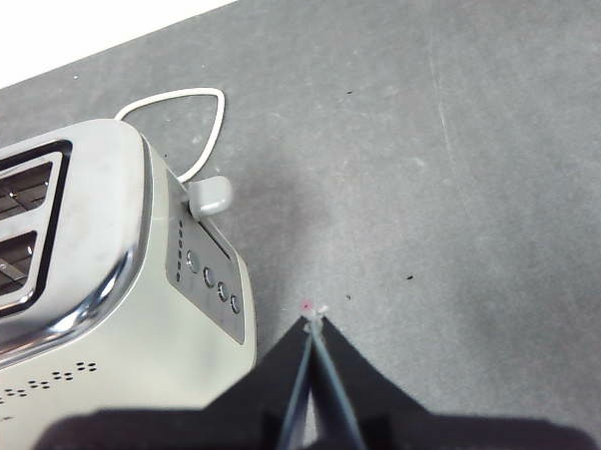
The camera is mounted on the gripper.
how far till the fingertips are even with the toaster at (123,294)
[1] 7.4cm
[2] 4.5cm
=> [1] 7.4cm
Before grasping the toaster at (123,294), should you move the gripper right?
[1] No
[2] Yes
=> [1] No
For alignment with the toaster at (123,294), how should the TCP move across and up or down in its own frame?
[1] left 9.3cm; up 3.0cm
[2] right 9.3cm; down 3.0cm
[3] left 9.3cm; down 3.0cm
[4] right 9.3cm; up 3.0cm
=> [3] left 9.3cm; down 3.0cm
